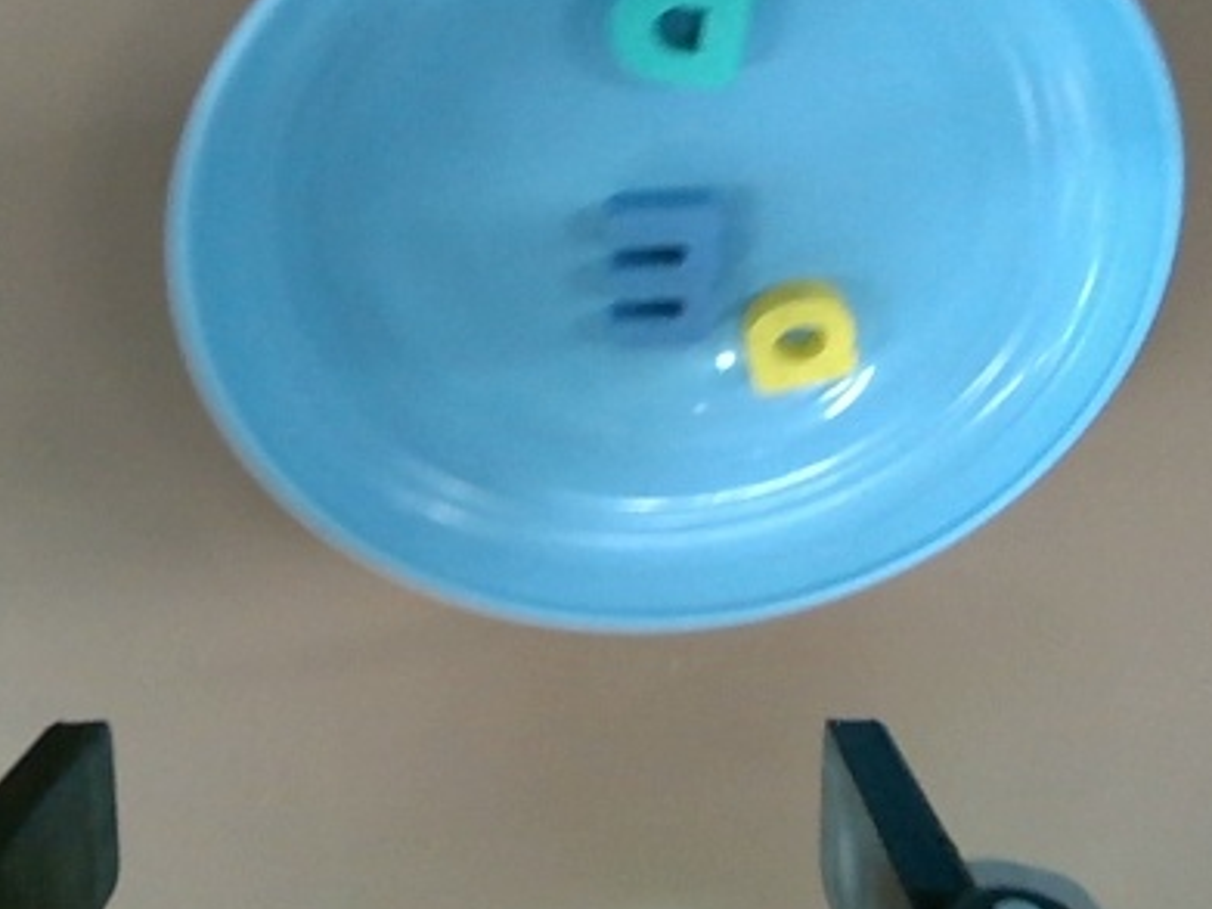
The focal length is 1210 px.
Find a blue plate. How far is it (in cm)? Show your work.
Pixel: (943, 138)
Edge pixels: (172, 209), (1179, 209)
Apparent size = 1179 - 172 = 1007 px
Physical size ≈ 19.1 cm
Depth = focal length × physical size / apparent size = 1210 × 19.1 / 1007 = 23.0 cm
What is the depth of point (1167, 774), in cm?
37.8
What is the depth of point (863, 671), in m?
0.34
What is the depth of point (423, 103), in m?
0.23
